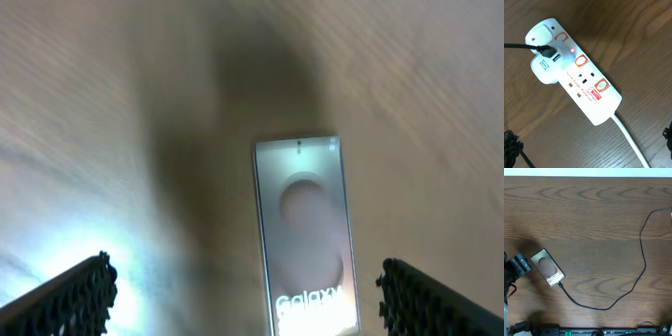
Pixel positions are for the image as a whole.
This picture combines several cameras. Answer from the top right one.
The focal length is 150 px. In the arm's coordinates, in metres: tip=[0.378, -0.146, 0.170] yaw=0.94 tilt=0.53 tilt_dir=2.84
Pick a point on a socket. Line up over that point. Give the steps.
Socket: at (578, 80)
Going straight down, the gripper lands at: (604, 110)
Gap right in the image ≈ -0.044 m
Gap up in the image ≈ 0.052 m
Image right, in the arm's axes = (cos(yaw), sin(yaw)) = (cos(0.94), sin(0.94)) = (0.590, 0.808)
Image up, in the arm's axes = (-sin(yaw), cos(yaw)) = (-0.808, 0.590)
Move = gap right × image right + gap up × image up = -0.044 × (0.590, 0.808) + 0.052 × (-0.808, 0.590) = (-0.068, -0.005) m
Target = tip + move = (0.378, -0.146) + (-0.068, -0.005) = (0.310, -0.151) m
Length of the move = √((-0.068)² + (-0.005)²) = 0.068 m
Lined up already (within 0.02 m)? 0.068 ≥ 0.02, so no
